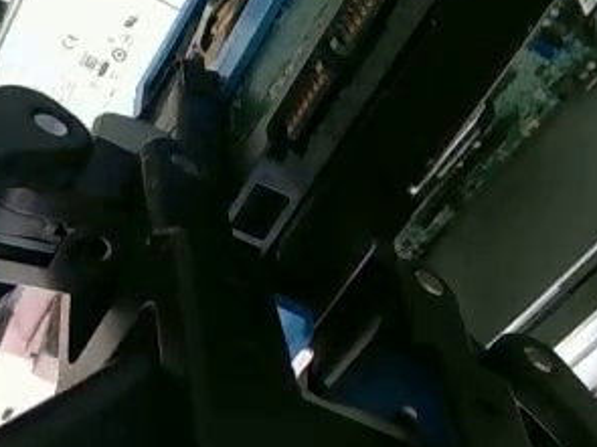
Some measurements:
Query: what's the real distance the surface at (563, 401) to the surface at (63, 191)
Use a full sentence.
Result: The real-world distance between the surface at (563, 401) and the surface at (63, 191) is approximately 0.075 meters.
Query: In this photo, does the surface at (256, 282) lie less than 0.04 meters from the point the shot was taken from? Reply YES or NO.
Result: NO
Query: How far away does the surface at (563, 401) sit from the point where this was shot? Use a full sentence.
Result: Measured from the camera, the surface at (563, 401) is 0.116 meters away.
Query: camera to the surface at (63, 191) distance pls
Use a full sentence.
Result: The range from the camera to the surface at (63, 191) is 0.106 meters.
Query: How far would I have to move to get from the surface at (15, 361) to the surface at (332, 209) in a straight line? Use a full sentence.
Result: The direct distance between the surface at (15, 361) and the surface at (332, 209) works out to 0.636 meters.
Query: Compute the depth of the surface at (332, 209) in camera coordinates. Use a full sentence.
Result: The image puts the surface at (332, 209) at a depth of 0.123 meters.
